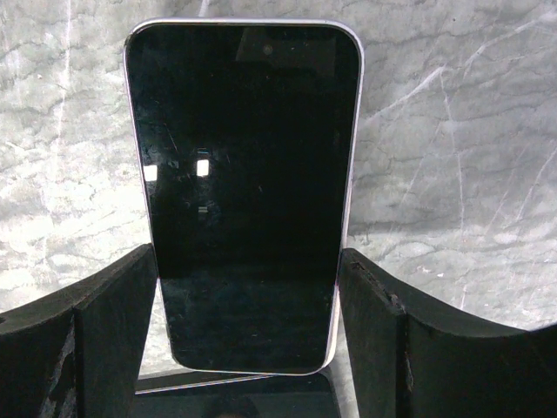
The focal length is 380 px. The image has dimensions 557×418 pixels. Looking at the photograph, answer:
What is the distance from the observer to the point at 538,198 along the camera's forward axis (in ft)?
0.521

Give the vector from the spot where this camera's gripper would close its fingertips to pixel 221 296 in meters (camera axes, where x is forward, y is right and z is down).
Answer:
(0.002, -0.012, 0.017)

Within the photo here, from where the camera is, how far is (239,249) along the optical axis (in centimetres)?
14.0

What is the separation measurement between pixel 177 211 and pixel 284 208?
0.037 metres

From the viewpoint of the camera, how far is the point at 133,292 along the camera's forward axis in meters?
0.116

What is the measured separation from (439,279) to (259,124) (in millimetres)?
117

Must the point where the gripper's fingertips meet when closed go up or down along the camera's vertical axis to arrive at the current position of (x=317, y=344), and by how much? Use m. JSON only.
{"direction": "down", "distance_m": 0.041}

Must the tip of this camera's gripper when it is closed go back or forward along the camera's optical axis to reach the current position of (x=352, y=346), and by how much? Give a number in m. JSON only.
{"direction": "back", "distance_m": 0.024}

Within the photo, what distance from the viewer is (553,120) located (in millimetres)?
144

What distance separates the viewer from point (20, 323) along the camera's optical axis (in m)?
0.071

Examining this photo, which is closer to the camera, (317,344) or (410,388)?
(410,388)

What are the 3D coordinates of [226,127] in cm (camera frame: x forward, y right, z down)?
(11.7, -1.6, -2.5)

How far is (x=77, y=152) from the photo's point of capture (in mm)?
144

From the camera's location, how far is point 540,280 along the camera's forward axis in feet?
0.587

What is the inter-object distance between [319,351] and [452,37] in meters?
0.134

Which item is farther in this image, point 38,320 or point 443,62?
point 443,62

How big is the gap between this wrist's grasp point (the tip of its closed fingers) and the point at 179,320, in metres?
0.043

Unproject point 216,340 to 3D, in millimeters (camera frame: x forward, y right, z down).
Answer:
(163, -27, 57)

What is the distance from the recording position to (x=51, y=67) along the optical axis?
13.0 cm

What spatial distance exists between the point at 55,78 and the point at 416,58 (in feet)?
0.420

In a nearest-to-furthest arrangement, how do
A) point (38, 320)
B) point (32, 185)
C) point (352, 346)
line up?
point (38, 320)
point (352, 346)
point (32, 185)

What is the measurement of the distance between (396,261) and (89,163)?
0.449 feet

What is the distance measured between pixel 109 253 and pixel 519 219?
179mm

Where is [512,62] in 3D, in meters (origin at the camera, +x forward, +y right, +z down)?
(0.134, 0.082, -0.051)

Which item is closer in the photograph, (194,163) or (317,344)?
(194,163)

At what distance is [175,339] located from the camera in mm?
163

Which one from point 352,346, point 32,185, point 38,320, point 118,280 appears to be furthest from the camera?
point 32,185
